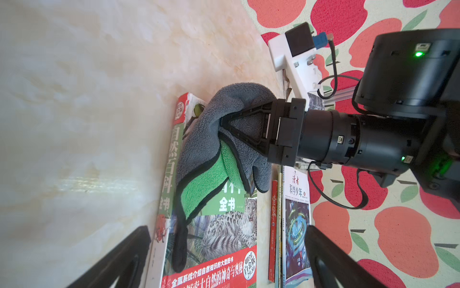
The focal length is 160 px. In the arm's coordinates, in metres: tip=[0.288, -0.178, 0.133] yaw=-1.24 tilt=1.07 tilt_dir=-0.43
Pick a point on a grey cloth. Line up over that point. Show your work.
Grey cloth: at (238, 96)
Where the gripper would land: (138, 209)
Gap right in the picture: about 0.069 m
Gap up in the picture: about 0.121 m
Picture right, in the arm's axes = (cos(yaw), sin(yaw)) = (cos(-1.24), sin(-1.24)) = (0.325, -0.946)
Picture up, in the arm's axes = (-sin(yaw), cos(yaw)) = (0.946, 0.325)
Move = gap right * picture right + gap up * picture up = 0.069 * (0.325, -0.946) + 0.121 * (0.946, 0.325) = (0.137, -0.026) m
Target = tip + move = (0.288, -0.178) + (0.137, -0.026) = (0.425, -0.204) m
Distance to move = sqrt(0.137^2 + (-0.026)^2) = 0.139 m
Already lined up (within 0.02 m)? 0.139 >= 0.02, so no
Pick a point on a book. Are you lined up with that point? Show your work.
Book: at (296, 187)
Where the gripper would land: (138, 209)
Gap right in the picture: about 0.411 m
Gap up in the picture: about 0.006 m
Picture right, in the arm's axes = (cos(yaw), sin(yaw)) = (cos(-1.24), sin(-1.24)) = (0.325, -0.946)
Picture up, in the arm's axes = (-sin(yaw), cos(yaw)) = (0.946, 0.325)
Move = gap right * picture right + gap up * picture up = 0.411 * (0.325, -0.946) + 0.006 * (0.946, 0.325) = (0.139, -0.387) m
Target = tip + move = (0.288, -0.178) + (0.139, -0.387) = (0.427, -0.565) m
Distance to move = sqrt(0.139^2 + (-0.387)^2) = 0.411 m
Lined up (within 0.02 m)? 0.411 >= 0.02, so no
